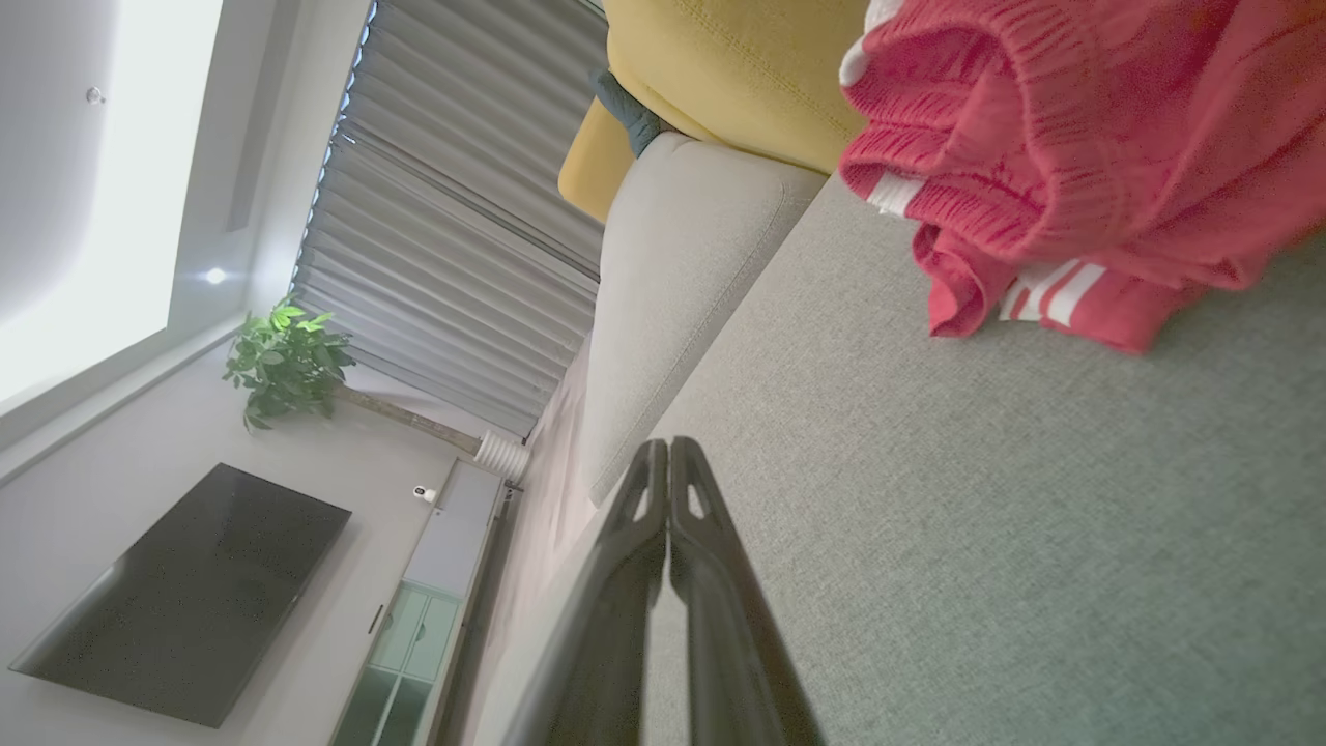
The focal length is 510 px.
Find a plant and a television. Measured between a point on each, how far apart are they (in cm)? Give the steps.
Plant: pixel (285, 359), depth ≈ 306.3 cm
Television: pixel (188, 592), depth ≈ 218.0 cm
Gap in the image plane ≈ 114.4 cm
Depth gap = 306.3 - 218.0 = 88.3 cm
Straight-line distance = √(gap in the image plane² + depth gap²) = √(114.4² + 88.3²) = 144.5 cm
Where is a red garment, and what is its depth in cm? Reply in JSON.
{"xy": [1077, 145], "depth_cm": 11.3}
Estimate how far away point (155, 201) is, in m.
2.49
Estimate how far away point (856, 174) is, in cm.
19.5
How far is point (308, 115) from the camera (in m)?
3.20
